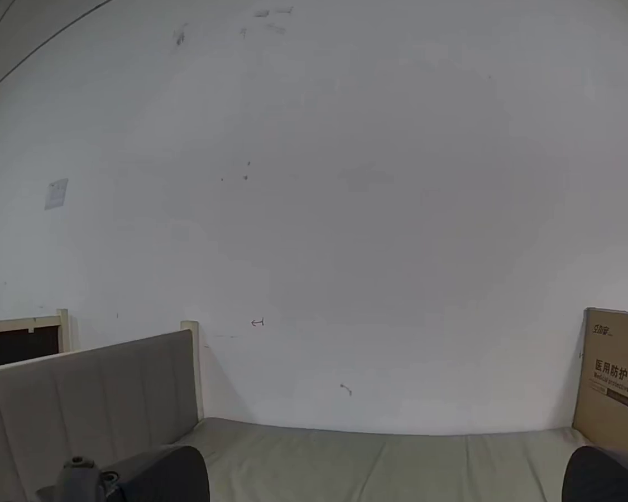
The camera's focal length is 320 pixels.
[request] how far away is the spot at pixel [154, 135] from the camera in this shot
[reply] 135.9 cm, roughly.
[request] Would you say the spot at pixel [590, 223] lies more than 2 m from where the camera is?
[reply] no
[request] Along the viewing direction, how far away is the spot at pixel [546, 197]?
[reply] Roughly 97.3 cm from the viewpoint.
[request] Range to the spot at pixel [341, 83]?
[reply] The camera is 119.8 cm from the spot at pixel [341, 83].
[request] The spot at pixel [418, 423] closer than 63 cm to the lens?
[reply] no
